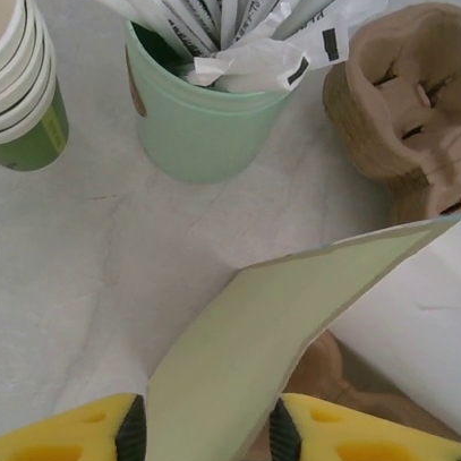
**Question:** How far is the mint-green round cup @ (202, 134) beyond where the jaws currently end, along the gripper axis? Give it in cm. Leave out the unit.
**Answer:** 19.1

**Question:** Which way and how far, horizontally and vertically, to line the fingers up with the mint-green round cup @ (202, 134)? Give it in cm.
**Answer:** left: 0.2, up: 1.9

